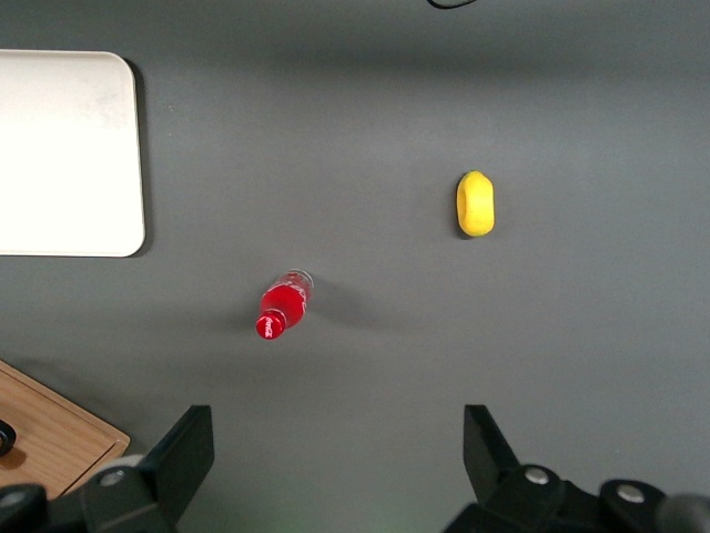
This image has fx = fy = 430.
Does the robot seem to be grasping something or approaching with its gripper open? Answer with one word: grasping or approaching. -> approaching
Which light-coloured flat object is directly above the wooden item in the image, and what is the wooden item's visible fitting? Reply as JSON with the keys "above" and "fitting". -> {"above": "white rectangular tray or board", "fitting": "black knob"}
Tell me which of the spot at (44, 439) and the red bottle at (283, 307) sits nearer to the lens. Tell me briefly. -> The nearer one is the red bottle.
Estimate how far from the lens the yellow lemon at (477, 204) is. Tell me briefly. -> 0.546 m.
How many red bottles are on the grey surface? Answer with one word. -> One
